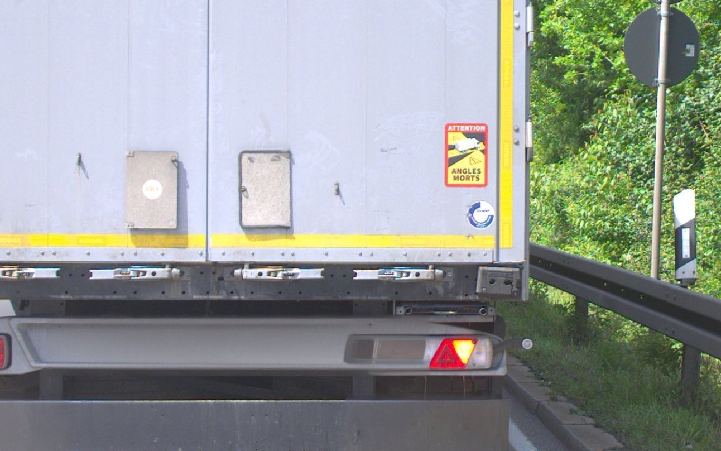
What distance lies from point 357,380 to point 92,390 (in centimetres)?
117

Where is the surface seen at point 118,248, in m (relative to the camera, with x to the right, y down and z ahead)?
(-0.94, 0.09, 7.45)

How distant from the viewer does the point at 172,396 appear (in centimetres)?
863

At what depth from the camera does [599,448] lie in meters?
9.75

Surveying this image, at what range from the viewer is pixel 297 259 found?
746 cm

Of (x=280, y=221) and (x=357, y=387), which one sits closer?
(x=280, y=221)

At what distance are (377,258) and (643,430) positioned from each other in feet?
10.6

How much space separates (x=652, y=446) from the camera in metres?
9.58

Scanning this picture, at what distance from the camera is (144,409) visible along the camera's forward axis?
857 centimetres

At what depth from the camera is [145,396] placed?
8.54 metres

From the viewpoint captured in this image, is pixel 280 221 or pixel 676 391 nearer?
pixel 280 221

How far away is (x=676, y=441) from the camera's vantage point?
32.2ft

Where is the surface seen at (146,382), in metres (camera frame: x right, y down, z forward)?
(-0.92, 0.67, 8.18)

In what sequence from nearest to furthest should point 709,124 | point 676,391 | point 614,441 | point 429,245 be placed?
point 429,245
point 614,441
point 676,391
point 709,124

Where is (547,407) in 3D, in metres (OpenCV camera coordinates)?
(1.14, 1.11, 11.72)

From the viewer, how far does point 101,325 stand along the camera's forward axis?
358 inches

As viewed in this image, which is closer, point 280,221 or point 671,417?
point 280,221

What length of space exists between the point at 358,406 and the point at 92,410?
1.13 meters

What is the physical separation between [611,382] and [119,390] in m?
4.37

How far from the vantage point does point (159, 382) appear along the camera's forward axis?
8292mm

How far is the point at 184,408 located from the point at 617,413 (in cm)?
316

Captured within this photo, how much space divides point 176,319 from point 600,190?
17419 millimetres

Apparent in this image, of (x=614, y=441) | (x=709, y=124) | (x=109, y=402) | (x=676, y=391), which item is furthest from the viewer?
(x=709, y=124)
